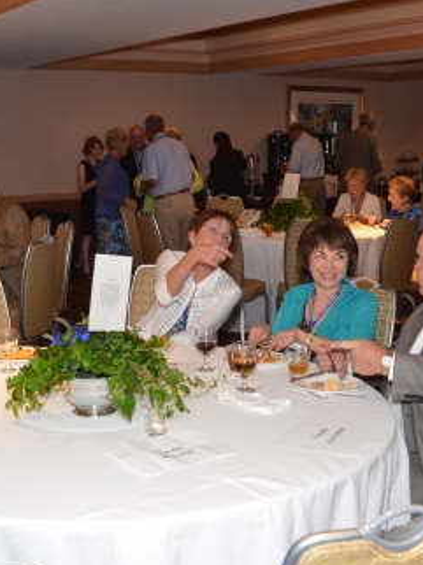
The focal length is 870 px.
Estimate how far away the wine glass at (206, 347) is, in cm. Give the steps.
Opposite edges: (205, 328), (205, 372)
Actual size: about 14.7 cm
Size in pixels = 372 - 328 = 44 px
Depth = focal length * actual size / size in pixels = 870 * 14.7 / 44 = 290.7 cm
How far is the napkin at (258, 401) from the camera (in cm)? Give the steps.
Opposite edges: (215, 389), (286, 409)
Actual size: about 22.2 cm
Size in pixels = sqrt((286 - 215)^2 + (409 - 389)^2) = 74 px
Depth = focal length * actual size / size in pixels = 870 * 22.2 / 74 = 261.0 cm
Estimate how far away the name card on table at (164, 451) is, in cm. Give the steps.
Opposite edges: (111, 456), (233, 449)
Actual size: about 31.5 cm
Size in pixels = sqrt((233 - 111)^2 + (456 - 449)^2) = 122 px
Depth = focal length * actual size / size in pixels = 870 * 31.5 / 122 = 224.6 cm
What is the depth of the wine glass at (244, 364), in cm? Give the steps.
Opposite edges: (242, 343), (242, 392)
Actual size: about 15.4 cm
Size in pixels = 392 - 343 = 49 px
Depth = focal length * actual size / size in pixels = 870 * 15.4 / 49 = 273.4 cm
